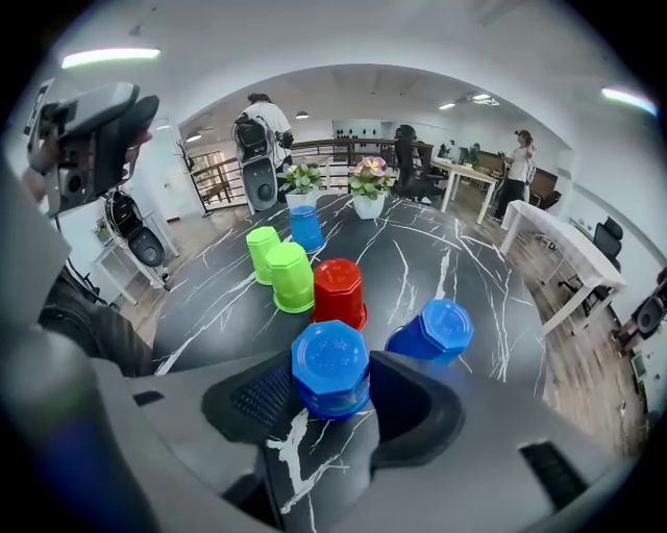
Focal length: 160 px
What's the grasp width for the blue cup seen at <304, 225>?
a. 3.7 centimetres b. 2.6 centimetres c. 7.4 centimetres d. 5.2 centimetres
d. 5.2 centimetres
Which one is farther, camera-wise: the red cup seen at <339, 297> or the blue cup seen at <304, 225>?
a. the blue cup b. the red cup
a. the blue cup
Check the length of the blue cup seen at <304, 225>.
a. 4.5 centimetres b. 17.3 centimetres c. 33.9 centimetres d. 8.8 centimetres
d. 8.8 centimetres
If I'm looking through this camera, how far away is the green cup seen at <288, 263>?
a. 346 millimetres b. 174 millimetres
b. 174 millimetres
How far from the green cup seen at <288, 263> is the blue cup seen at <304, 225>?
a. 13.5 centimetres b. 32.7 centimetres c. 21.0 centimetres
a. 13.5 centimetres
